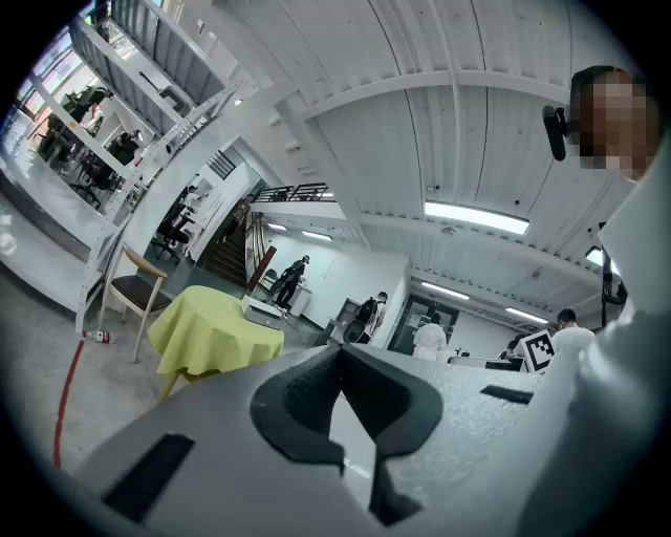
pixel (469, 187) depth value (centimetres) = 148
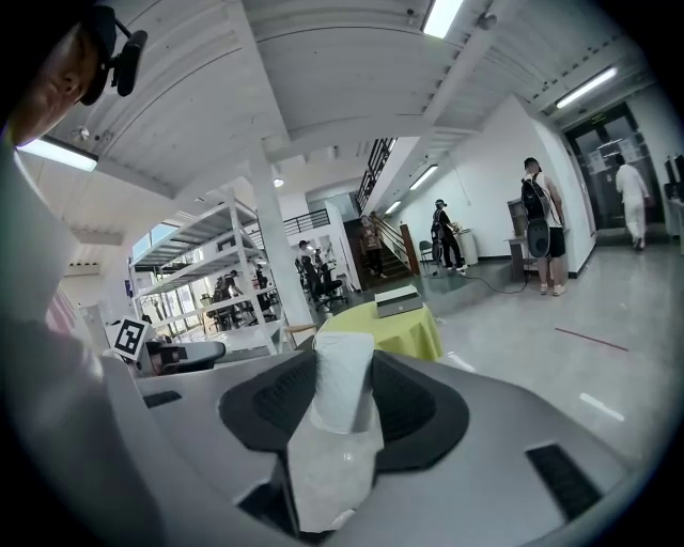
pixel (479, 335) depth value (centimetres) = 129
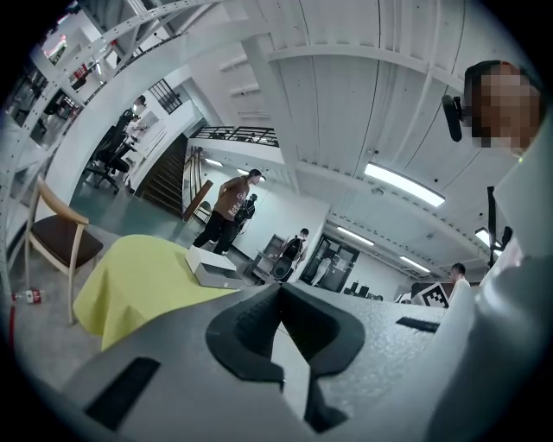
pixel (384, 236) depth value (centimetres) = 341
